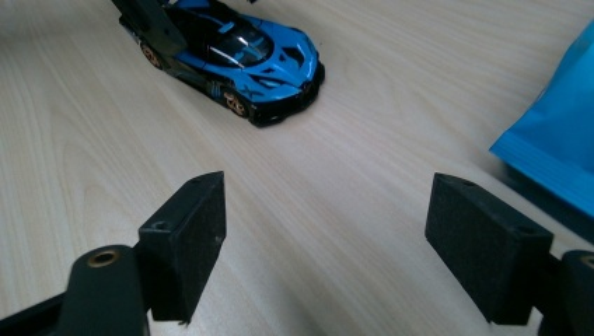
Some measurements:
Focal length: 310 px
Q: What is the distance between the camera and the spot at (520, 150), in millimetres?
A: 132 millimetres.
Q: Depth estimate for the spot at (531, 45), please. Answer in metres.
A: 0.205 metres.
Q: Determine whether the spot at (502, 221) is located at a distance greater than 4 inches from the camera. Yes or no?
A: No.
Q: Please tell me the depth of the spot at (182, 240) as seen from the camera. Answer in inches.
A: Estimated at 2.7 inches.
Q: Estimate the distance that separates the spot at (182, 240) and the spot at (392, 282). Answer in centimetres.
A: Somewhere around 9.5 centimetres.
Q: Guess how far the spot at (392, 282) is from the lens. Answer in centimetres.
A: About 12.8 centimetres from the camera.
